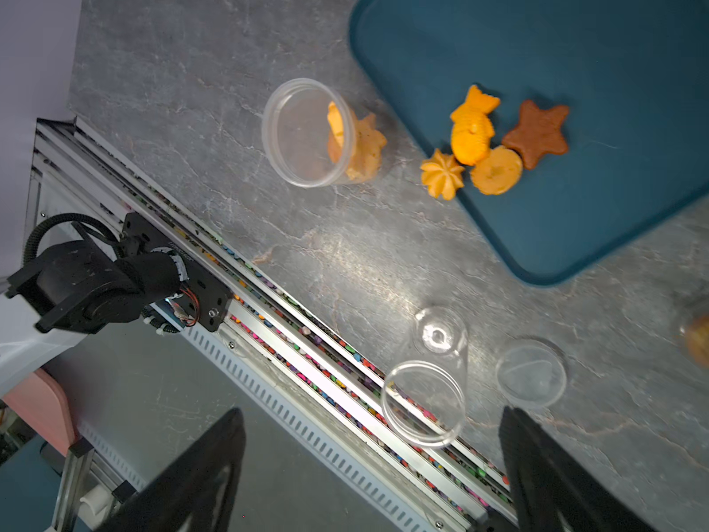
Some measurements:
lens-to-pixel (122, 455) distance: 60.4 cm.
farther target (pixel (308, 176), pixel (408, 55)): Pixel (408, 55).
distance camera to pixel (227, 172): 38.1 cm.
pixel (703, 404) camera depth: 24.9 cm.
